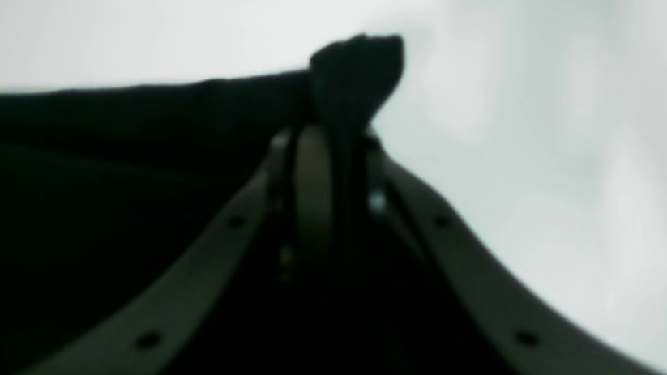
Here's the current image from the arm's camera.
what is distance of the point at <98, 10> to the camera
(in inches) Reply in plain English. About 6.1 inches from the camera.
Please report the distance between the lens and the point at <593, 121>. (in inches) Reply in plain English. Around 6.0 inches.
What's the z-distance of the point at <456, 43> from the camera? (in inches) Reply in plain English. It's 5.9 inches away.
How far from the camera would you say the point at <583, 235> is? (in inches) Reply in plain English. About 6.0 inches.
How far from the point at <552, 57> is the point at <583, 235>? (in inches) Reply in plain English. That's roughly 2.5 inches.
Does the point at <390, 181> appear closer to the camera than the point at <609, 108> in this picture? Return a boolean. true
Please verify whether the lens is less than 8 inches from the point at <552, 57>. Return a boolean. true
